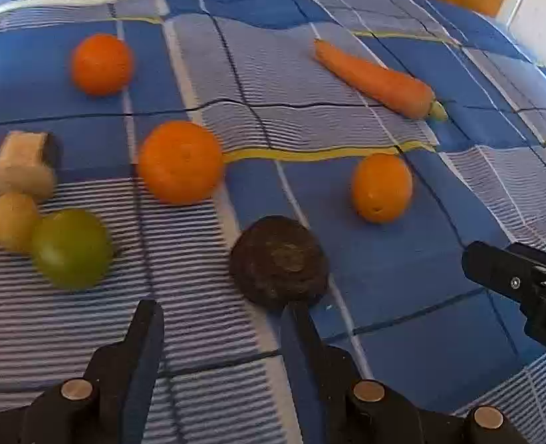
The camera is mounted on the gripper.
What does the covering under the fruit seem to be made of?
Woven fabric
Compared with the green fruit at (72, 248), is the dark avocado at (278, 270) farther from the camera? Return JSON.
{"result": true}
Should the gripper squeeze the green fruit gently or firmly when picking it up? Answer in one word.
Gently
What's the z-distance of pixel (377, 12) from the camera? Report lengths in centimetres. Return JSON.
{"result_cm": 40.4}
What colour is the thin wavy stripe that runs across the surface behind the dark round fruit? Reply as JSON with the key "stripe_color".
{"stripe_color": "yellow"}
